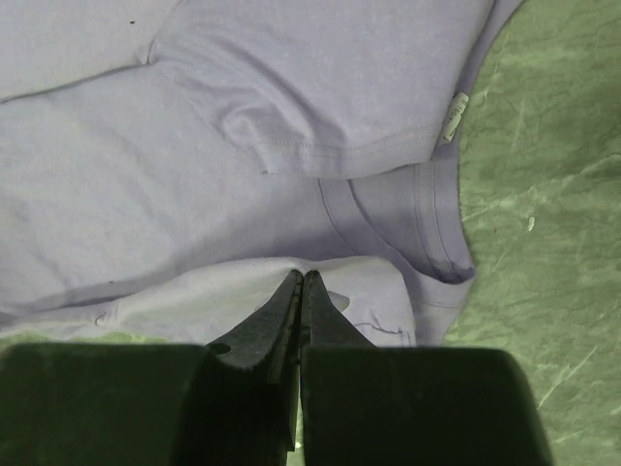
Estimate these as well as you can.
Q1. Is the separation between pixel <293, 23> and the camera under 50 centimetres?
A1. yes

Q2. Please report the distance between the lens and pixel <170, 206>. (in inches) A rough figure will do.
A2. Depth: 11 inches.

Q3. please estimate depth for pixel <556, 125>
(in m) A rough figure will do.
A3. The camera is 0.22 metres from pixel <556, 125>.

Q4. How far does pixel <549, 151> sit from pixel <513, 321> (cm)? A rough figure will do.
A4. Around 11 centimetres, point to point.

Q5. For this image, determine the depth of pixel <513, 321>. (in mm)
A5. Approximately 259 millimetres.

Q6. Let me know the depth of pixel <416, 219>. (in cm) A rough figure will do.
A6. I'd say 25 centimetres.

